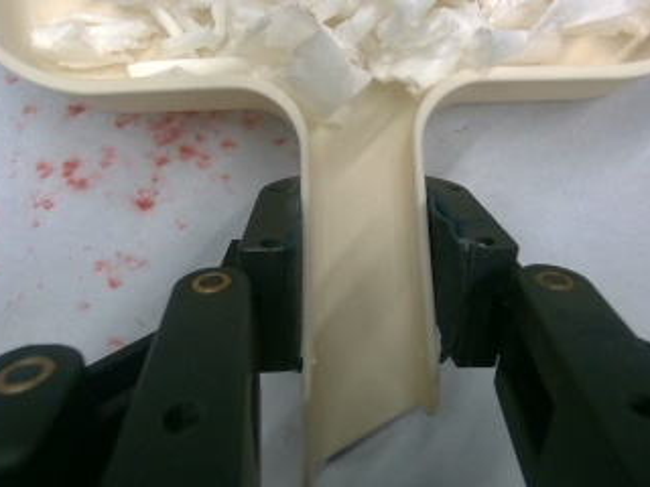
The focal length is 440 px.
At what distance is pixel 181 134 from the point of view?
11.3 cm

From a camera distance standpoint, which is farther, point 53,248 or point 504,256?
point 53,248

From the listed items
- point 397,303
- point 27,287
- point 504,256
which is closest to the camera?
point 504,256

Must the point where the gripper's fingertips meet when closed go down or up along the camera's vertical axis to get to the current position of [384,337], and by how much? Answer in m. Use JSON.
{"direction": "down", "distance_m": 0.024}

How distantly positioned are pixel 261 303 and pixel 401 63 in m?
0.06

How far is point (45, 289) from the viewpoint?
0.11 meters

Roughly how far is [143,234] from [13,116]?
0.05m

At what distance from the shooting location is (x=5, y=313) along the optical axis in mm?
112

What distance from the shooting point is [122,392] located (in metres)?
0.06

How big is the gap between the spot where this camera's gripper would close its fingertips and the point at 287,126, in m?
0.03

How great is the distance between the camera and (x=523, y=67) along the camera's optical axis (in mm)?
88

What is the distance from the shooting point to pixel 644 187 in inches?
4.26

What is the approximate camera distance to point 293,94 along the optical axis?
0.309 feet

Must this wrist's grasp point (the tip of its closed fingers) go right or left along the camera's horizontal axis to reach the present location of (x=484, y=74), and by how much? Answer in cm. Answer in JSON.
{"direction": "right", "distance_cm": 2.5}

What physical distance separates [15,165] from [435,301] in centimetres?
11.0

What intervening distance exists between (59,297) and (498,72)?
0.12m

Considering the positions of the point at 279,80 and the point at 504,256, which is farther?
the point at 279,80

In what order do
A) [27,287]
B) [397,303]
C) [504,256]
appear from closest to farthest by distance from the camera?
[504,256] < [397,303] < [27,287]

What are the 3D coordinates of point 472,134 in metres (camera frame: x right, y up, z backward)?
(0.037, 0.028, -0.111)

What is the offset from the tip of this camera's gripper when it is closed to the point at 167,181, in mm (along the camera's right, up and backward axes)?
(-48, 11, -5)

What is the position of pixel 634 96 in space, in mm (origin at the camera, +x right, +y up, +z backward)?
(79, 38, -110)

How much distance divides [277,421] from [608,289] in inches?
3.47

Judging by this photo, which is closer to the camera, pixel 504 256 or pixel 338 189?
pixel 504 256

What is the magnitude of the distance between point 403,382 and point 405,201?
0.04 metres

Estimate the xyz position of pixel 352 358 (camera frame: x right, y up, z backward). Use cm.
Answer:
(0.6, -2.4, -9.1)

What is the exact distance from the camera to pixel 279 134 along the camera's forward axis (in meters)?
0.11

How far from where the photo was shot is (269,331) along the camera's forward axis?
75 millimetres
